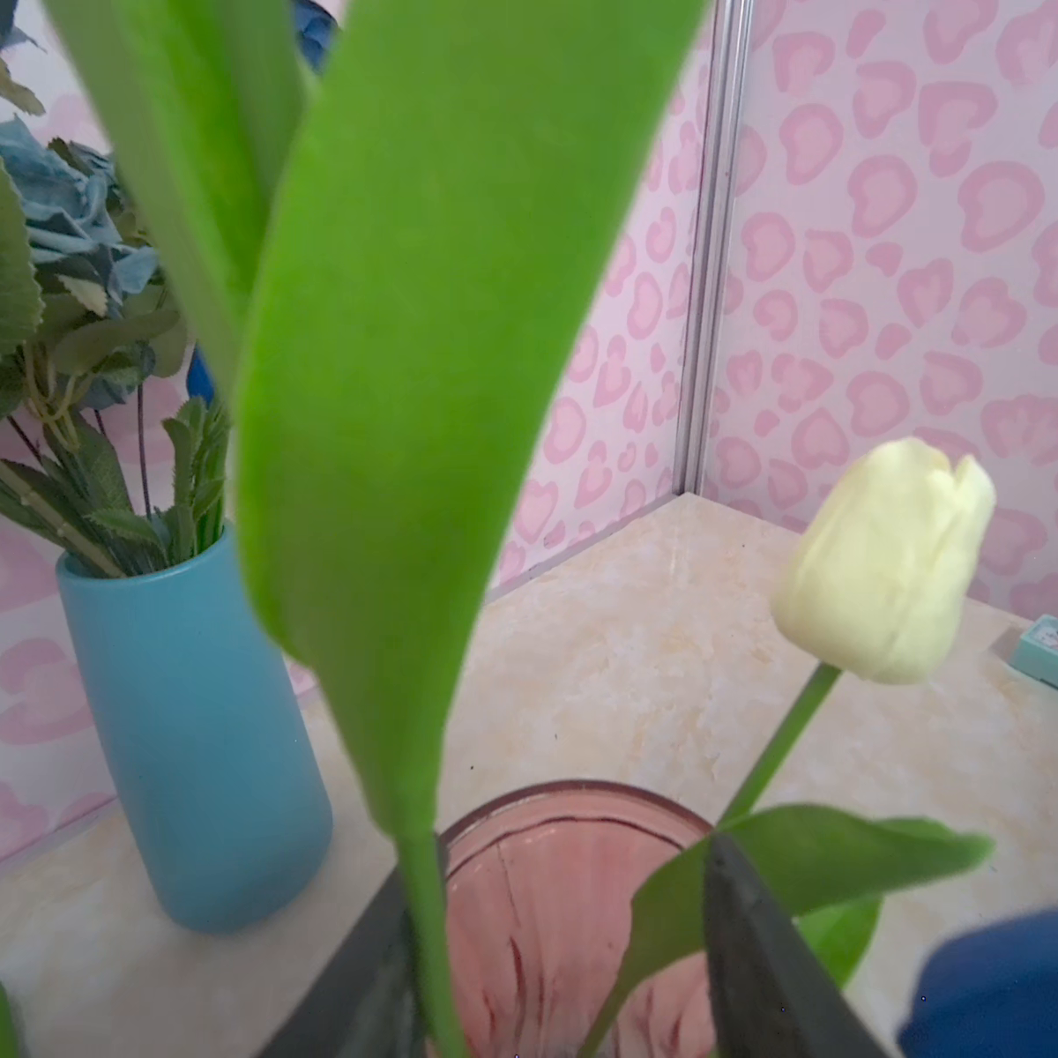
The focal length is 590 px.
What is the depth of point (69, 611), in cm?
25.9
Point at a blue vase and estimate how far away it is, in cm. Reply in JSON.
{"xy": [188, 685], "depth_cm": 27.7}
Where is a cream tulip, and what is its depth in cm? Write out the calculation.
Pixel: (869, 597)
Opposite edges: (843, 669), (930, 446)
Apparent size = √((930 - 843)² + (669 - 446)²) = 239 px
True size ≈ 4.1 cm
Depth = focal length · true size / apparent size = 590 · 4.1 / 239 = 10.1 cm
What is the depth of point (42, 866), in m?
0.373
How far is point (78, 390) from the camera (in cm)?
24.5
